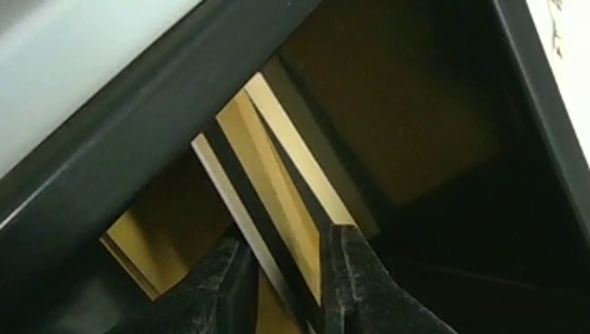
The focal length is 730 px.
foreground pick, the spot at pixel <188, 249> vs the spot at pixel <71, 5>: the spot at pixel <71, 5>
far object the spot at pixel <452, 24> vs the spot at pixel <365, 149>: the spot at pixel <365, 149>
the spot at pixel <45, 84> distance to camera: 7.1 cm
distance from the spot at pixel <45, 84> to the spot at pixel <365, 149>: 10.5 cm
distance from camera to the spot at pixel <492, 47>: 12.5 cm
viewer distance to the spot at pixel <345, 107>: 16.2 cm
